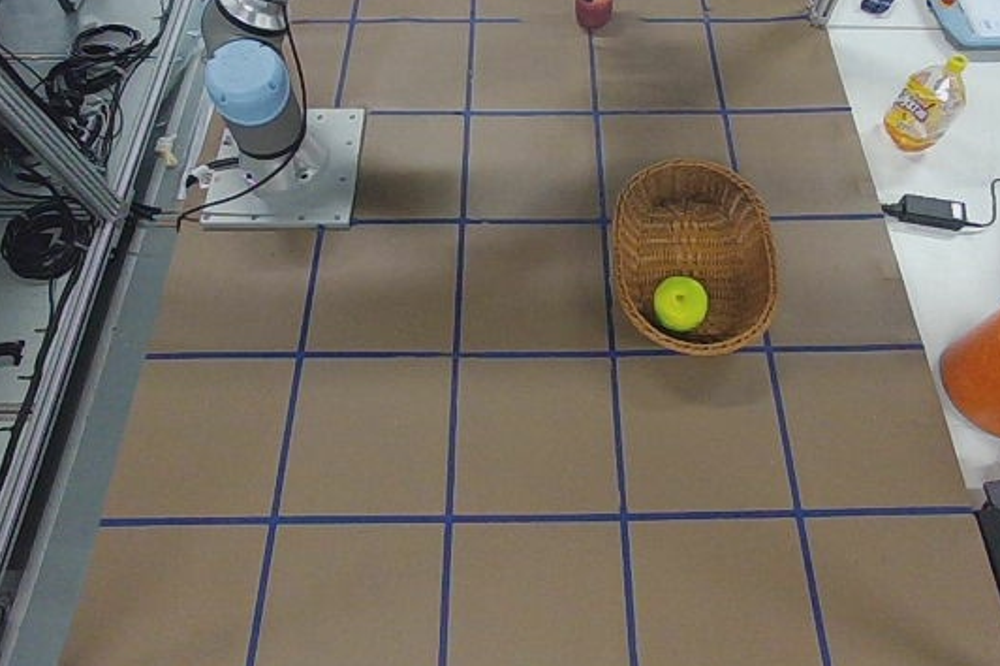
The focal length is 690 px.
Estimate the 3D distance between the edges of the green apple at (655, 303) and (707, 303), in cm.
7.6
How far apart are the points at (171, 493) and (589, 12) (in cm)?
110.2
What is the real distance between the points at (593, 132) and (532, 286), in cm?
33.7
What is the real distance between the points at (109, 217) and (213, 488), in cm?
131.3
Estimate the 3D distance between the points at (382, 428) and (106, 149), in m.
1.562
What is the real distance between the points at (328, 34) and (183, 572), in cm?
99.0
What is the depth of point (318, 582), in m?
0.910
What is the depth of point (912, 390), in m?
1.028
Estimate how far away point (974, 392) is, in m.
1.036
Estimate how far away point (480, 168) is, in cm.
123.6
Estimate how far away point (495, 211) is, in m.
1.188
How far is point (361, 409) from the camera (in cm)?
102.4
